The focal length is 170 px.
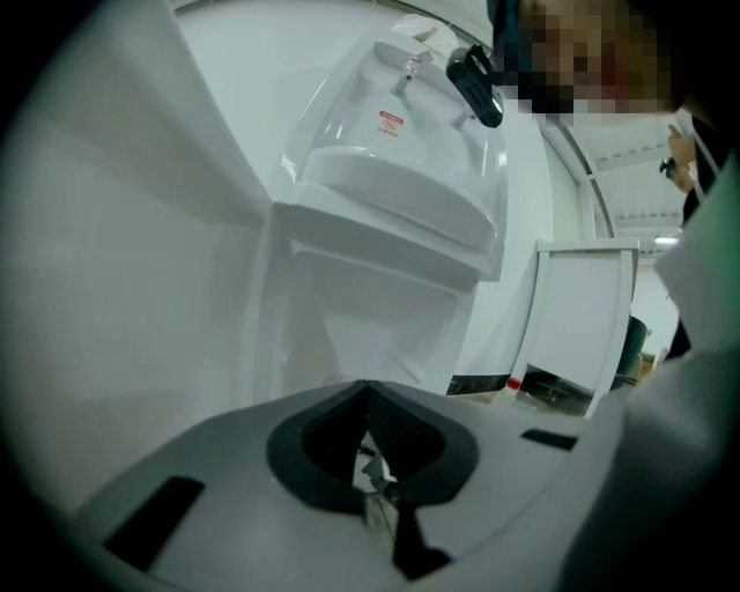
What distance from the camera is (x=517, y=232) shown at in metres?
0.633
